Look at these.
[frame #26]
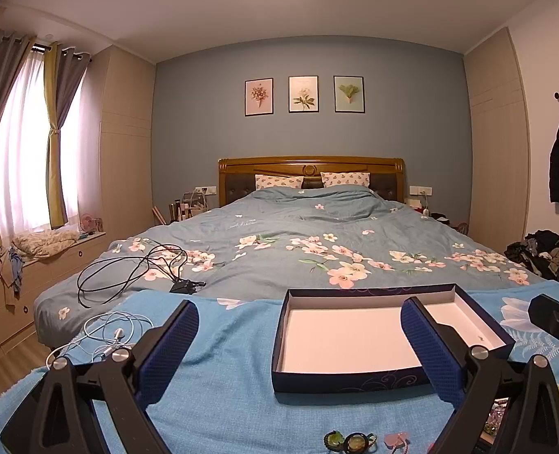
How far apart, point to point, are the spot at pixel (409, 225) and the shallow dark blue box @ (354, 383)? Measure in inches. 50.9
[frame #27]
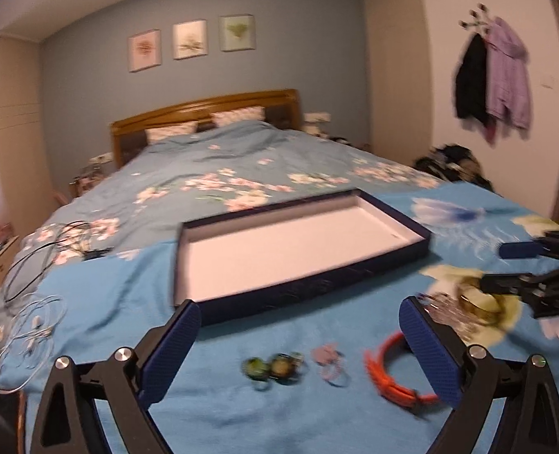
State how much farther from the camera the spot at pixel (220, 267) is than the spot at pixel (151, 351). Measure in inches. 8.9
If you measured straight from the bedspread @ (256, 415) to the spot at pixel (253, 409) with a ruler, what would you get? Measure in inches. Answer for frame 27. 0.2
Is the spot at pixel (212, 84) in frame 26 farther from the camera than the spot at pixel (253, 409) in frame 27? yes
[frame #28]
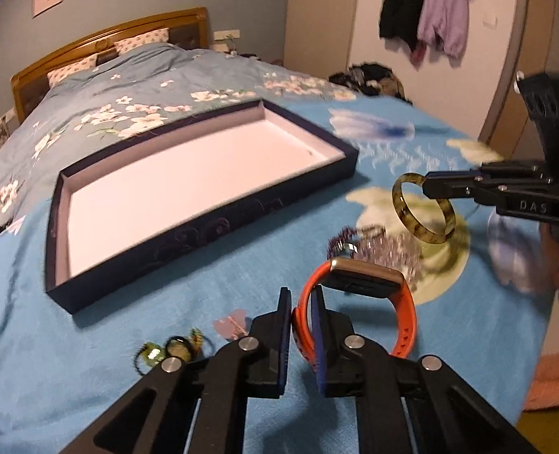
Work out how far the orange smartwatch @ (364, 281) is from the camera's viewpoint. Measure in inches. 4.8
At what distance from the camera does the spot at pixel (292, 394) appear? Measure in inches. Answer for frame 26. 8.5
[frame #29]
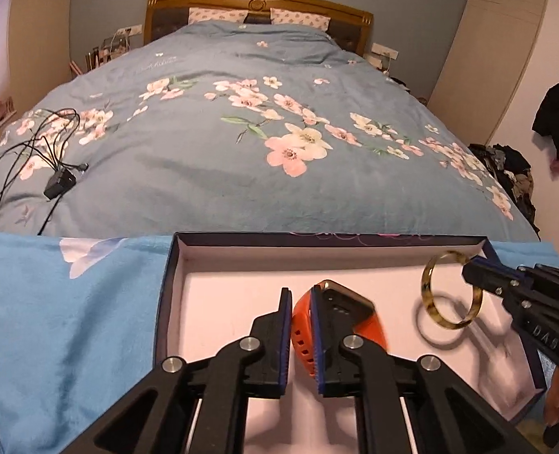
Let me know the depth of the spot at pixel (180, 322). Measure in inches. 5.8
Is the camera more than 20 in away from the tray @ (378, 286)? no
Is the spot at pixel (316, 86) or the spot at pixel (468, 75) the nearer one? spot at pixel (316, 86)
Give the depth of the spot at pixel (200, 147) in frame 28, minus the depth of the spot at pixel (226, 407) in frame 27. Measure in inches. 5.8
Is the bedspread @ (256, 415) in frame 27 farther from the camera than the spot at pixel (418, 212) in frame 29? no
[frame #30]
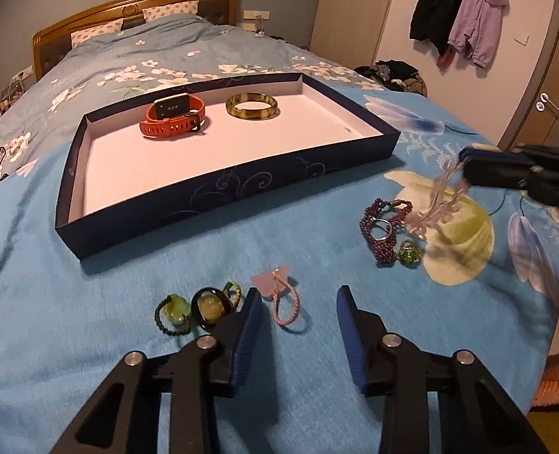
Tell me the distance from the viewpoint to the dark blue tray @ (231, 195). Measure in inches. 6.6
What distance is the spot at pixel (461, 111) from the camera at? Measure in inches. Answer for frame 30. 45.9
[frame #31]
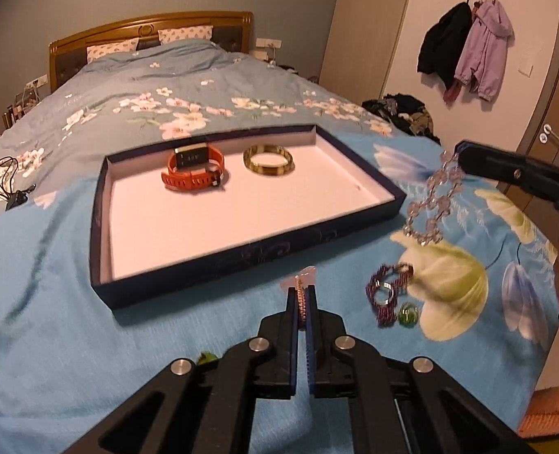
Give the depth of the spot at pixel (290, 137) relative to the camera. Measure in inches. 13.6
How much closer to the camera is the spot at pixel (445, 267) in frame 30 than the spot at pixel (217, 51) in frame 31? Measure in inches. 50.3
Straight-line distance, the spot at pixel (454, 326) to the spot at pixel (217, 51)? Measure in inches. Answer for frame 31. 75.9
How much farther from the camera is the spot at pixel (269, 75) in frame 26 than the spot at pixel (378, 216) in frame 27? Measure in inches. 73.0
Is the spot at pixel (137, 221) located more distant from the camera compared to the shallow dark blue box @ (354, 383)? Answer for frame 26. yes
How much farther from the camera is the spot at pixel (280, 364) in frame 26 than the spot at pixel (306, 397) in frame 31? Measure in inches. 5.0
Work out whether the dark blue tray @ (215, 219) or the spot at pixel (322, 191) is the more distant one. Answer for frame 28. spot at pixel (322, 191)
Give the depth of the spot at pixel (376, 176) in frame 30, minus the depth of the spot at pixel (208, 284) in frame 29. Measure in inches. 1.8
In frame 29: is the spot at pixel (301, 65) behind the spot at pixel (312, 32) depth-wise no
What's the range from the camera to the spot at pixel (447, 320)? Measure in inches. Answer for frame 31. 6.7
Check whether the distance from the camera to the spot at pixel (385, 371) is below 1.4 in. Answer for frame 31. no
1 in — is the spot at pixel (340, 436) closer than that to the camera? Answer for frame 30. no
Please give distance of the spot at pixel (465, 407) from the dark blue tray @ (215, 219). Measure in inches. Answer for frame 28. 6.7
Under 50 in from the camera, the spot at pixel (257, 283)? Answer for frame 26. yes
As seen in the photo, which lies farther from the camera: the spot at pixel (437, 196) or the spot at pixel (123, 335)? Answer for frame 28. spot at pixel (437, 196)
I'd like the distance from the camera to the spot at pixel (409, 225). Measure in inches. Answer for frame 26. 51.2
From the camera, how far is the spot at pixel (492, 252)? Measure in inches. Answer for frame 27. 9.7
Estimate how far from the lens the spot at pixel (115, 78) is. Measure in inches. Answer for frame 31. 33.9
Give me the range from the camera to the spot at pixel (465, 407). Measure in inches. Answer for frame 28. 1.5
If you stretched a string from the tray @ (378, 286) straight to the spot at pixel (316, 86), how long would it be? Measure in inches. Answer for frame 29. 31.9
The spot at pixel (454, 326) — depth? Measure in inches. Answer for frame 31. 6.5
